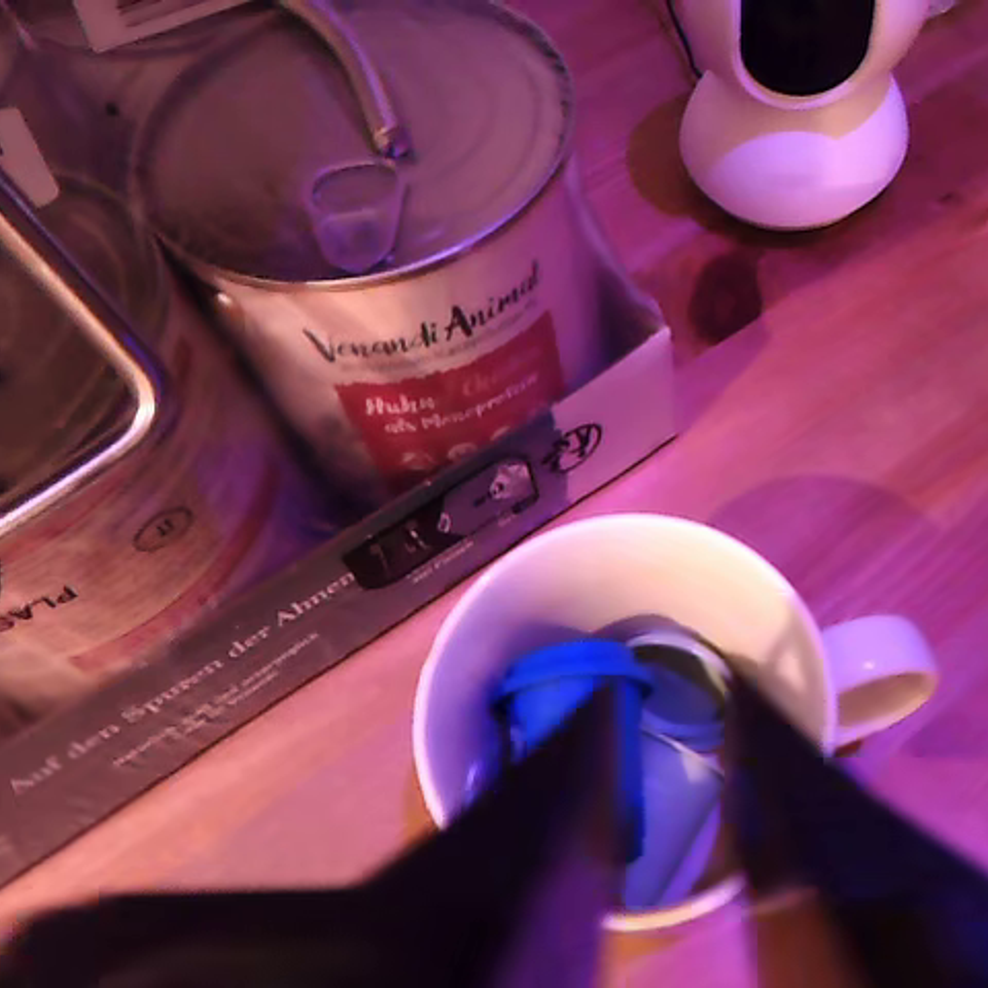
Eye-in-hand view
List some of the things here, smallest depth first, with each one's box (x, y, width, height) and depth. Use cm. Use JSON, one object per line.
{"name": "white mug", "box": [414, 515, 523, 415], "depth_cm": 18.9}
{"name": "tin can", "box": [134, 0, 473, 502], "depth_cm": 19.8}
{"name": "blue plastic cap", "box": [494, 638, 158, 224], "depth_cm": 19.9}
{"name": "white security camera", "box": [675, 0, 255, 231], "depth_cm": 30.5}

